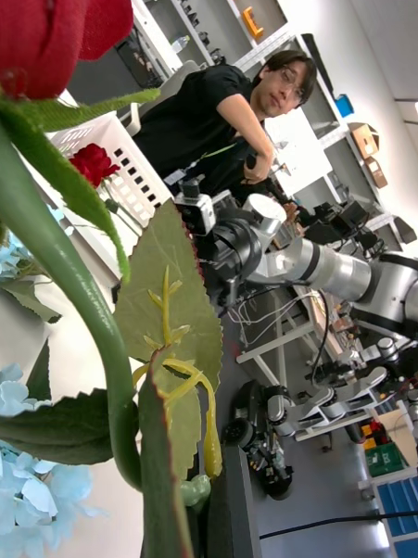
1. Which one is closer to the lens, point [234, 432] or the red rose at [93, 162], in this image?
red rose at [93, 162]
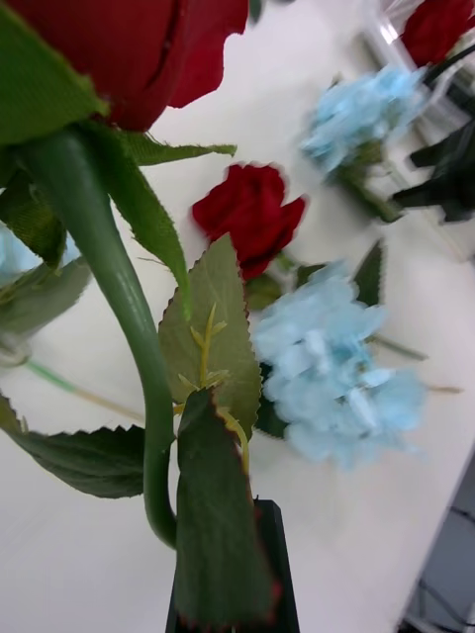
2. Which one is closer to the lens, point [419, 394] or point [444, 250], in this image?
point [419, 394]
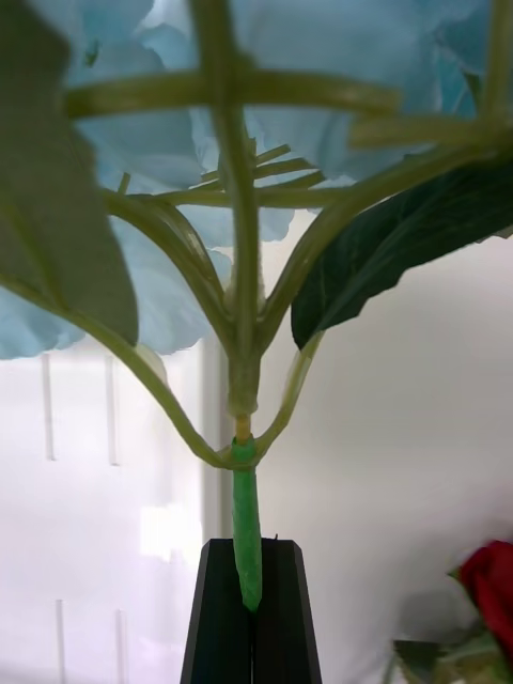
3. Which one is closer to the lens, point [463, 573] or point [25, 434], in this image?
point [463, 573]
